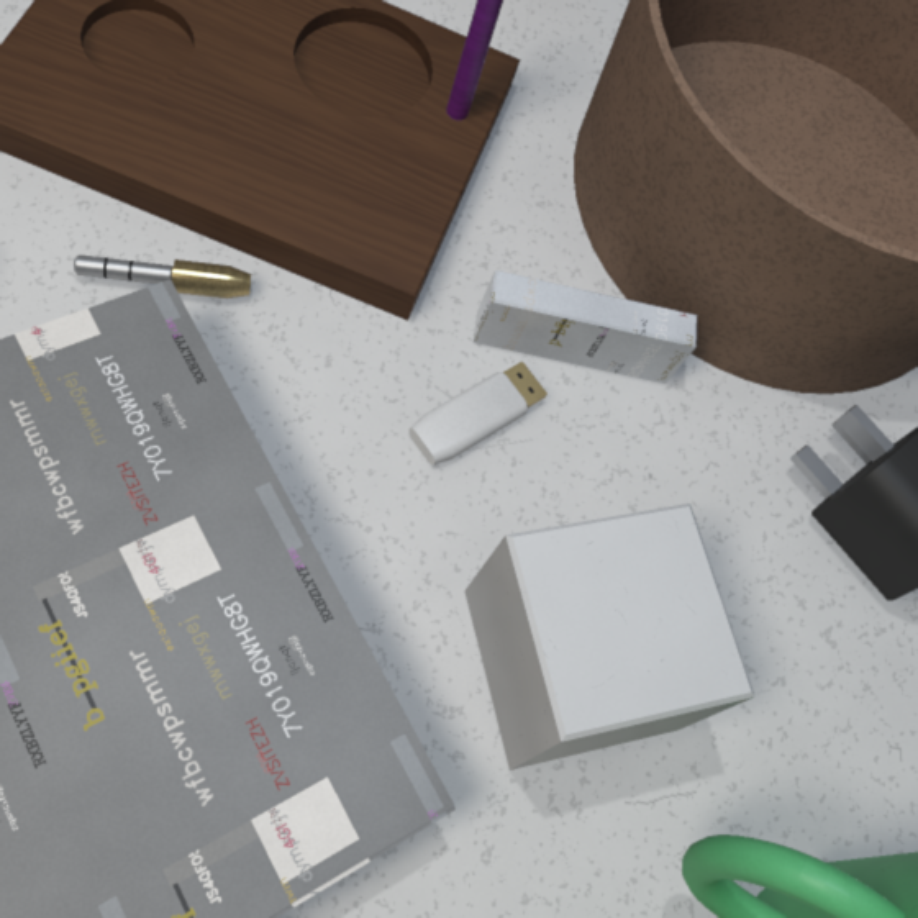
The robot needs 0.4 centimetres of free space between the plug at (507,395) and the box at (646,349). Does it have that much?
yes
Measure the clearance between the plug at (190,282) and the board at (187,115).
1.0 centimetres
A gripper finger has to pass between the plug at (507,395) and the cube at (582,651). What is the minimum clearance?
4.1 centimetres
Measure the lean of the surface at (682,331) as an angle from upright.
89 degrees
